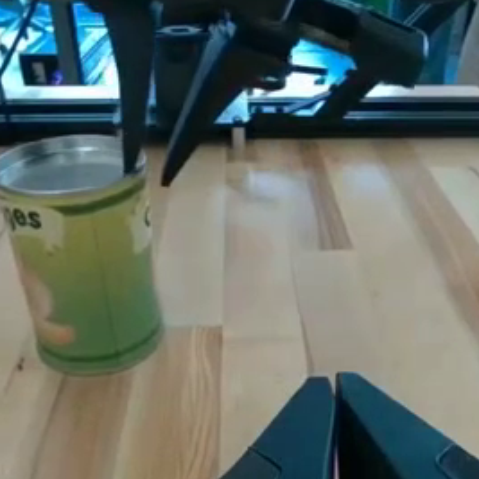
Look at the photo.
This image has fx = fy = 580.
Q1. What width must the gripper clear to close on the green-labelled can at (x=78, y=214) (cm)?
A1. 6.0

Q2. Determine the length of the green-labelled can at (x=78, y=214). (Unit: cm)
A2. 11.3

